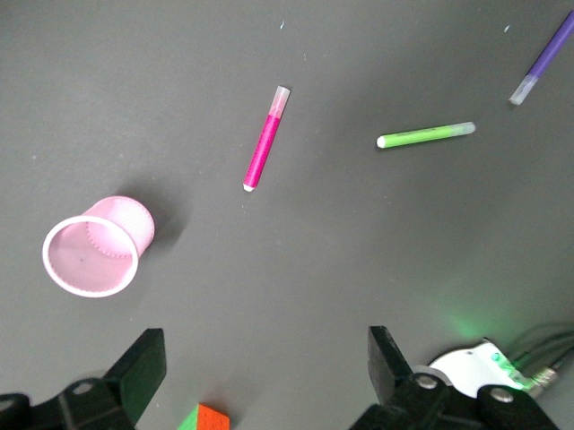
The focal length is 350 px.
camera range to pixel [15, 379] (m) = 0.489
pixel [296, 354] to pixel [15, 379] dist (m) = 0.402
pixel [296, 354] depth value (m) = 0.544
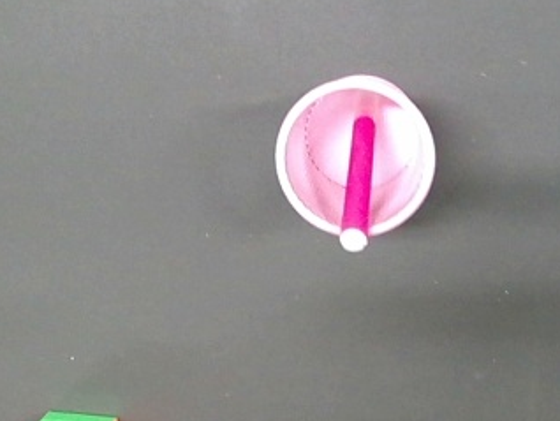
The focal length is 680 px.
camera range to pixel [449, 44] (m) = 0.455
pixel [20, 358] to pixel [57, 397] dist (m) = 0.044
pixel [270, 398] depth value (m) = 0.543
